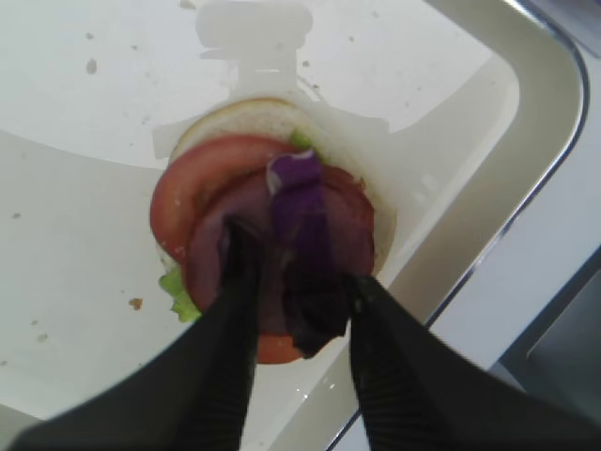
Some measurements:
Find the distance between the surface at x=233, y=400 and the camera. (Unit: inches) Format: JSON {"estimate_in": 3.5}
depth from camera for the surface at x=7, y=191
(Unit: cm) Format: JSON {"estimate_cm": 17.1}
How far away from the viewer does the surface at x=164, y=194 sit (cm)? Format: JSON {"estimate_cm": 15.0}
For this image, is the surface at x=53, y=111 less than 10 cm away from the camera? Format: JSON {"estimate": false}
